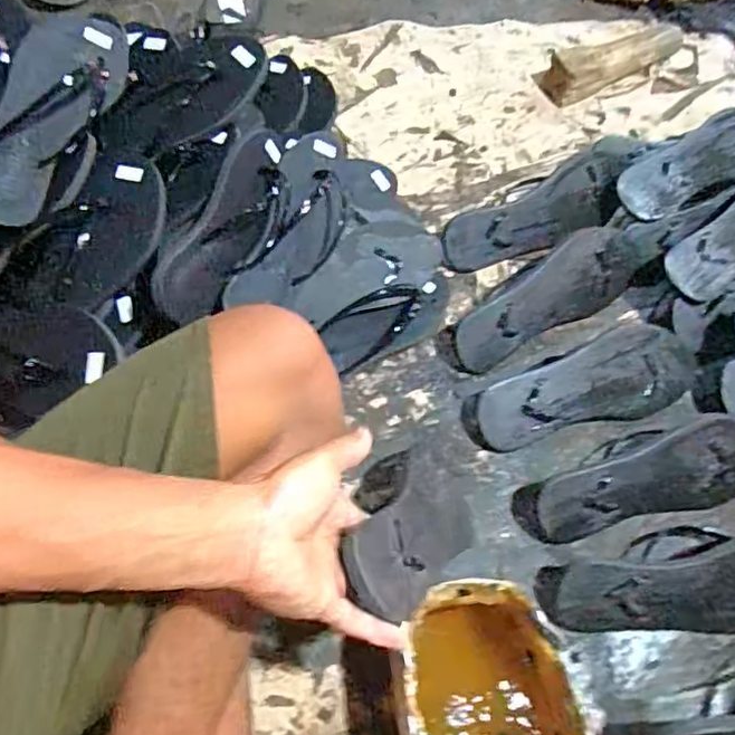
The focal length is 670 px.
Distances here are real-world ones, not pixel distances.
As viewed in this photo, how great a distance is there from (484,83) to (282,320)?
624mm

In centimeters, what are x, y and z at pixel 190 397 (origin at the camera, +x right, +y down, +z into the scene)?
(-11.5, 1.8, 43.1)

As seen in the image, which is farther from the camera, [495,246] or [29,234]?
[495,246]

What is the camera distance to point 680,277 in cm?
70.5

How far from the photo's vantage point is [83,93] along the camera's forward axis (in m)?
0.57

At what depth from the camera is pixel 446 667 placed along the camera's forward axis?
0.56 metres

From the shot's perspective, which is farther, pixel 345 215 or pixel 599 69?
pixel 599 69

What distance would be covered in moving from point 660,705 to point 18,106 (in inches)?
28.87

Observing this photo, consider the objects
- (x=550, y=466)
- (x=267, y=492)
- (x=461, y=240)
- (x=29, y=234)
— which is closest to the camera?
(x=267, y=492)

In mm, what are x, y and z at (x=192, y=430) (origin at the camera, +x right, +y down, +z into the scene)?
(-113, 40, 428)

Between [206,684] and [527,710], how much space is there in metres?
0.25

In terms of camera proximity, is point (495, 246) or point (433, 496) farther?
point (495, 246)

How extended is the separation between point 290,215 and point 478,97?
41.0 cm

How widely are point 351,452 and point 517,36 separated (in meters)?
0.79

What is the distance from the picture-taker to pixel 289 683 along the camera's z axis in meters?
0.57

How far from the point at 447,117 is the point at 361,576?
643mm

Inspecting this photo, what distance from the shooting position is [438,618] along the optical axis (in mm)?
573

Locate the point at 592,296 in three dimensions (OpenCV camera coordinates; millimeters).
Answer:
(243, -79, 740)

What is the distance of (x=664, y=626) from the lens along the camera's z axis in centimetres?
60.3

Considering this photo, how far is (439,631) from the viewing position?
0.57 metres

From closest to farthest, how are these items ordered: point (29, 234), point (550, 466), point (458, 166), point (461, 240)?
point (29, 234) < point (550, 466) < point (461, 240) < point (458, 166)

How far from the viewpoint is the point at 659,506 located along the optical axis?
648 mm

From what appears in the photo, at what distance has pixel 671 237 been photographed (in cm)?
75.6
